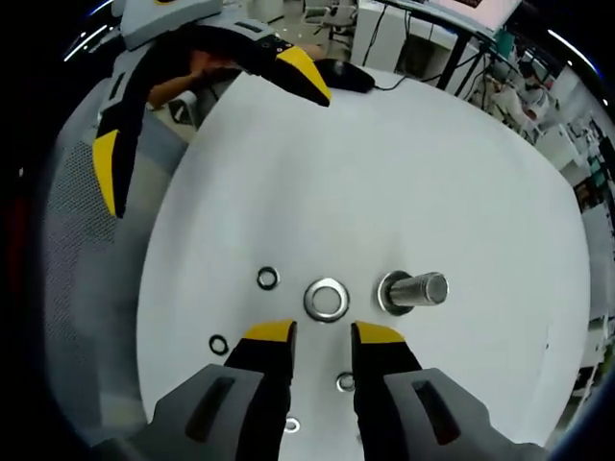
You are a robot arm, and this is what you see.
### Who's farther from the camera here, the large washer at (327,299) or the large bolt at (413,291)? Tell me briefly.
I think the large washer.

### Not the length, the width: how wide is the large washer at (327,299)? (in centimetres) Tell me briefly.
Somewhere near 3.5 centimetres.

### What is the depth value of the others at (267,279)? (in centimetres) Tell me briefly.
It's about 15.7 centimetres away.

